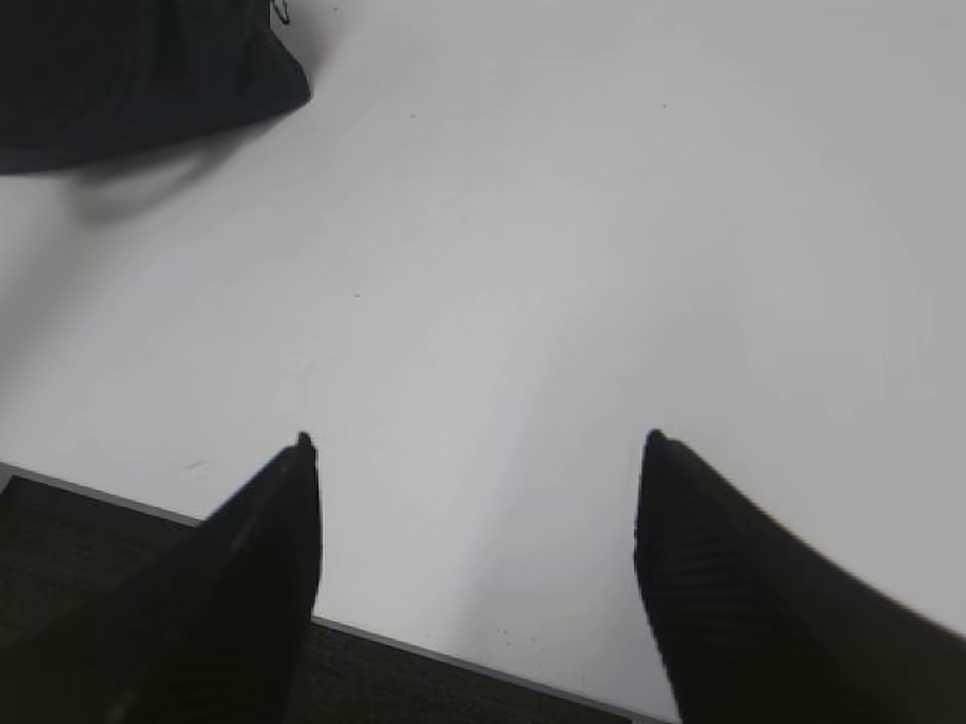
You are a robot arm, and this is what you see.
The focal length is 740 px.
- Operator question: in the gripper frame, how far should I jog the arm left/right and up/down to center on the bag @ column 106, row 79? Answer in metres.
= 0.169 to the left, then 0.038 up
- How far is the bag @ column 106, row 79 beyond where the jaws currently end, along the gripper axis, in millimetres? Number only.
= 273
